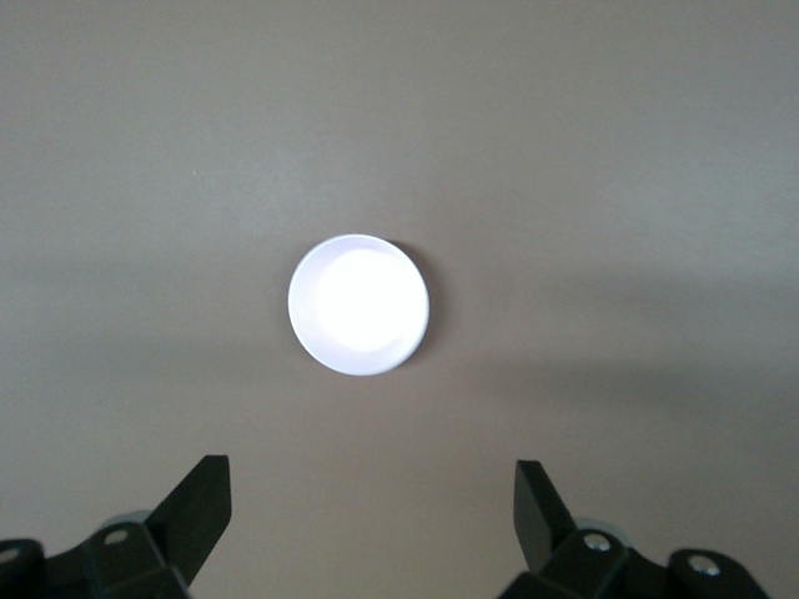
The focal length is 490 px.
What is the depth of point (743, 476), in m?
0.434
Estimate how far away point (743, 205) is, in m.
0.403
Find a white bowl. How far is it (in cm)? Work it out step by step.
Position in the image: (358, 305)
Edges: (358, 235), (358, 374)
Apparent size = 374 - 235 = 139 px
Actual size ≈ 12.1 cm
Depth = focal length * actual size / apparent size = 490 * 12.1 / 139 = 42.7 cm
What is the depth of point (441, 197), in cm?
43.2
